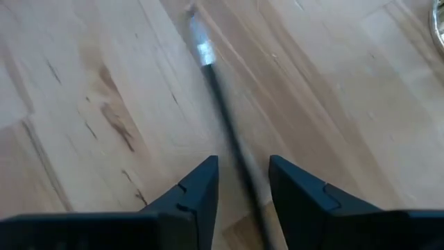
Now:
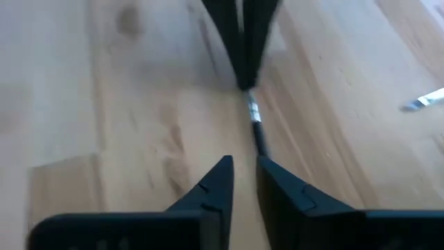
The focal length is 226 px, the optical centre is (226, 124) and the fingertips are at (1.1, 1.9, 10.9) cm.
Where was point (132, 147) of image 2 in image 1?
[62, 102]
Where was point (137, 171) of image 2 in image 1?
[75, 125]
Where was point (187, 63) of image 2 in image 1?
out of view
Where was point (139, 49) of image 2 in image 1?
out of view
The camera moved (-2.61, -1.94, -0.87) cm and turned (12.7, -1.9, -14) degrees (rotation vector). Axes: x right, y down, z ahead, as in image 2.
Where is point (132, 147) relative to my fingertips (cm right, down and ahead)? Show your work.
Same point in image 1: (62, 102)
Lens distortion: small
Corrected for the turn = (62, 102) rotated by (-12.7, 1.9, 14) degrees = (79, 115)
Parallax in x = 79 - 132 = -53 px
Pixels from centre = 79 - 226 = -147 px
Depth = (focal length * move right - pixels from centre * move ahead) / parallax = (226 * (-2.61) - (-147) * (-0.87)) / (-53) = (-589.86 - 127.89) / (-53) = -717.75 / (-53) = 13.5 cm
Right of the camera = (x - centre x) * depth / focal length = (132 - 226) * 13.5 / 226 = -5.6 cm
Down from the camera = (y - centre y) * depth / focal length = (147 - 124) * 13.5 / 226 = 1.4 cm
Offset = (right, down, depth) - fingertips = (-5.6, 1.4, 13.5) - (1.1, 1.9, 10.9) = (-6.7, -0.5, 2.6) cm
If I closed now, would that point be between the fingertips? no
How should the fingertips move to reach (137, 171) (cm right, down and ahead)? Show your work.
Same point in image 1: (75, 125)
Lens distortion: small
Corrected for the turn = (75, 125) rotated by (-12.7, 1.9, 14) degrees = (83, 139)
Parallax in x = 83 - 137 = -54 px
Pixels from centre = 83 - 226 = -143 px
Depth = (focal length * move right - pixels from centre * move ahead) / parallax = (226 * (-2.61) - (-143) * (-0.87)) / (-54) = (-589.86 - 124.41) / (-54) = -714.27 / (-54) = 13.2 cm
Right of the camera = (x - centre x) * depth / focal length = (137 - 226) * 13.2 / 226 = -5.2 cm
Down from the camera = (y - centre y) * depth / focal length = (171 - 124) * 13.2 / 226 = 2.7 cm
Offset = (right, down, depth) - fingertips = (-5.2, 2.7, 13.2) - (1.1, 1.9, 10.9) = (-6.3, 0.8, 2.3) cm
If I closed now, would that point be between the fingertips? no
